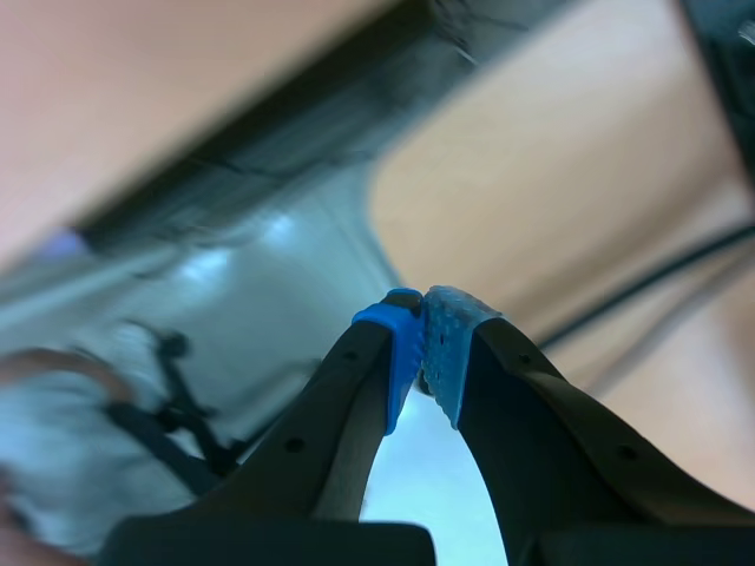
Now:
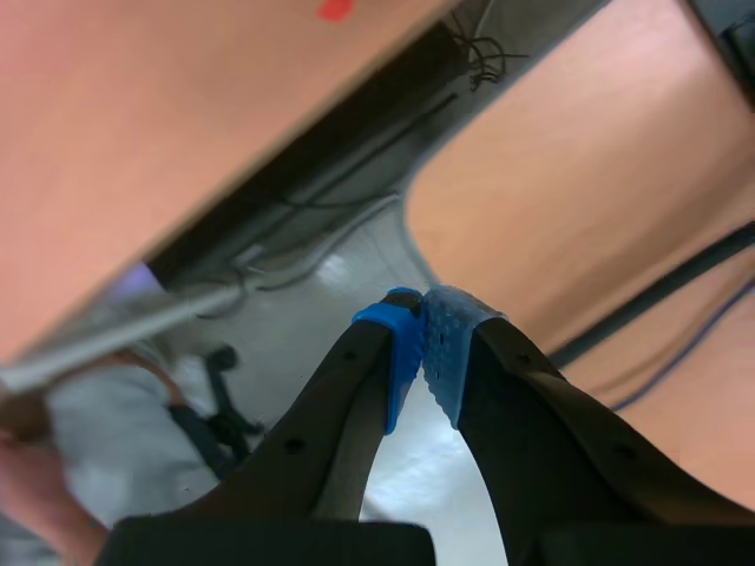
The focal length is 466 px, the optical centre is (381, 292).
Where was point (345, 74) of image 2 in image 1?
[304, 36]
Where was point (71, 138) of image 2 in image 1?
out of view
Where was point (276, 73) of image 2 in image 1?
[223, 26]
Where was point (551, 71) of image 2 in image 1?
[533, 59]
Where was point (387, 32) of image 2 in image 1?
out of view
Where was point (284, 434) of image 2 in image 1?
on the gripper
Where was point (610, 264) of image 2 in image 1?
[573, 268]
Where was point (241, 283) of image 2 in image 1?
[177, 239]
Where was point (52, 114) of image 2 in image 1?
out of view
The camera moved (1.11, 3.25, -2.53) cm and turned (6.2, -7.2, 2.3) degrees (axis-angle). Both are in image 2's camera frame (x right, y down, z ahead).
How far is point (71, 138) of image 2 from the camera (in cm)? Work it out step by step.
Same point in image 1: out of view, so can't triangulate
Depth by eye ≈ 41.0 cm
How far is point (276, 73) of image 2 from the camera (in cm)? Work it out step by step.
Same point in image 1: (223, 26)
Lens distortion: small
With the camera's turn undone = (223, 26) rotated by (-6.2, 7.2, -2.3) degrees = (284, 101)
Disparity in y = 101 − 73 = 28 px
Pixels from centre = 101 − 292 = -191 px
Depth = (focal length × move down − pixels from centre × move ahead) / disparity = (466 × 3.25 − (-191) × (-2.53)) / 28 = (1514.5 − 483.23) / 28 = 1031.27 / 28 = 36.8 cm
